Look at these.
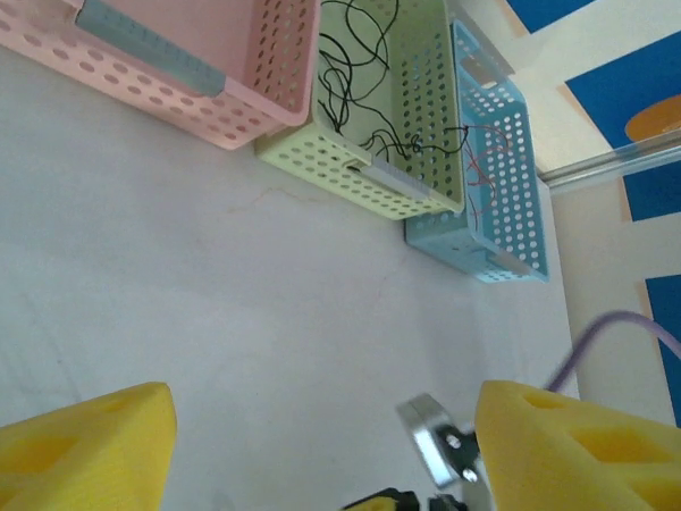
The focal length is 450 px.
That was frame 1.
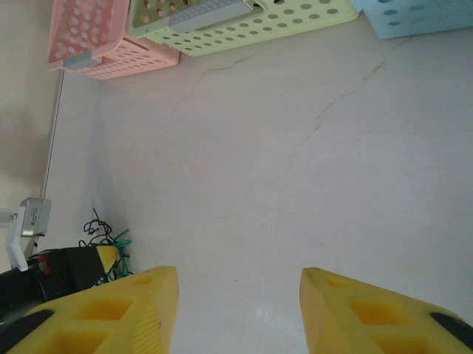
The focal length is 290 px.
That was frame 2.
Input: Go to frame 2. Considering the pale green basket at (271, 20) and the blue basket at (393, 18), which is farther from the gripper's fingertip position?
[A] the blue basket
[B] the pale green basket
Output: B
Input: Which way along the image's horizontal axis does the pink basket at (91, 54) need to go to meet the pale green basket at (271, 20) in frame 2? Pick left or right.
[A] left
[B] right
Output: B
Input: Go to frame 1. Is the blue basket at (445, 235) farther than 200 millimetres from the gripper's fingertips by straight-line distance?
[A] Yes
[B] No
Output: A
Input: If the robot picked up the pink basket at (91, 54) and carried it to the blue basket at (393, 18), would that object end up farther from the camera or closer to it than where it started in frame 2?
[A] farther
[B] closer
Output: B
